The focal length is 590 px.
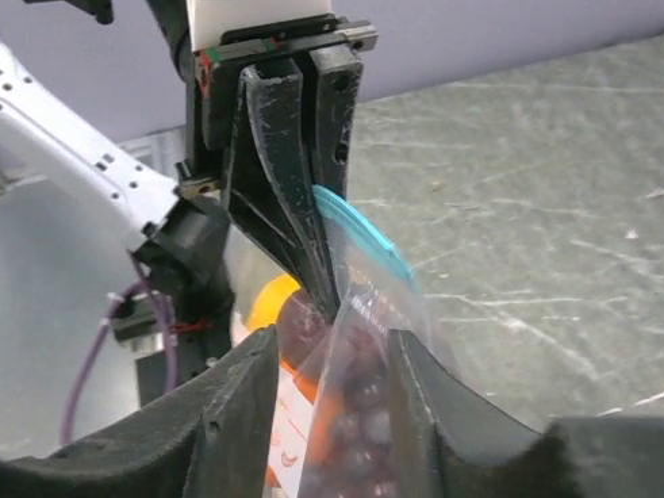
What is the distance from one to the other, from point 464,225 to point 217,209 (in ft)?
0.962

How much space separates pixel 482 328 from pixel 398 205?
19.0 centimetres

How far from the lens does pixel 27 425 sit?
0.582 meters

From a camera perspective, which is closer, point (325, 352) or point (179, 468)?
point (179, 468)

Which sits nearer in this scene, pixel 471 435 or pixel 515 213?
pixel 471 435

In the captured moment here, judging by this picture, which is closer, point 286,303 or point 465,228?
point 286,303

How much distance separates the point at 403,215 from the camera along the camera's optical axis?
0.700m

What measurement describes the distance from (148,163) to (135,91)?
3.61 inches

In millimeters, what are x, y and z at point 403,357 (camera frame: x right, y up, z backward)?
(15, -22, -117)

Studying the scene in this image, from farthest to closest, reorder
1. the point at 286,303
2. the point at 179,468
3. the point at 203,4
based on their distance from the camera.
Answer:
the point at 286,303, the point at 203,4, the point at 179,468

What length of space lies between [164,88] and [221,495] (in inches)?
29.91

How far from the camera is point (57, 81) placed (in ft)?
2.421

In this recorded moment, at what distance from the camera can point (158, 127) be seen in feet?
2.701

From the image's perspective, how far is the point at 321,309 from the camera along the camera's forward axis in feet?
0.924

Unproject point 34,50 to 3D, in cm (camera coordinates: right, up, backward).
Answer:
(-34.6, 23.0, -70.2)

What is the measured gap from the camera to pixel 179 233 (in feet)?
1.729

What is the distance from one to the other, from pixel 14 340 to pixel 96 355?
0.102 metres

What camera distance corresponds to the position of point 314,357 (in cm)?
28.2

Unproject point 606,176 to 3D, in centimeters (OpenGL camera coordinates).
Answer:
(33.7, 8.9, -70.6)

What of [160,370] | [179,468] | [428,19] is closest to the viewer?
[179,468]

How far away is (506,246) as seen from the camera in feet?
2.156

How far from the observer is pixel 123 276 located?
2.233ft

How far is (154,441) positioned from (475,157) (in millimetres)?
716
